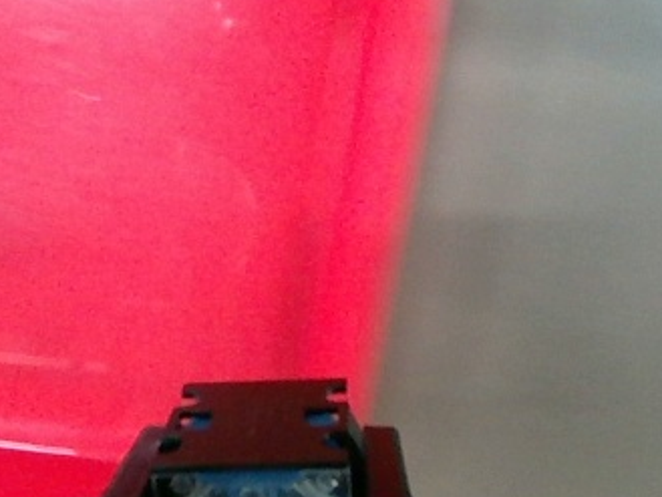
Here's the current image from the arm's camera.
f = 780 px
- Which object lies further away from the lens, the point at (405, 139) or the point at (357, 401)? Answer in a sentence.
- Between the point at (405, 139) and the point at (357, 401), the greater distance from the camera belongs to the point at (357, 401).
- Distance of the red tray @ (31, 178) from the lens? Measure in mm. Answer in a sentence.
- The red tray @ (31, 178) lies at roughly 288 mm from the camera.
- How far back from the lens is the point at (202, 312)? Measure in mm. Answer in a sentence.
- The photo places the point at (202, 312) at a depth of 313 mm.
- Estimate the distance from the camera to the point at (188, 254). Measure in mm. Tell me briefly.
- The point at (188, 254) sits 303 mm from the camera.
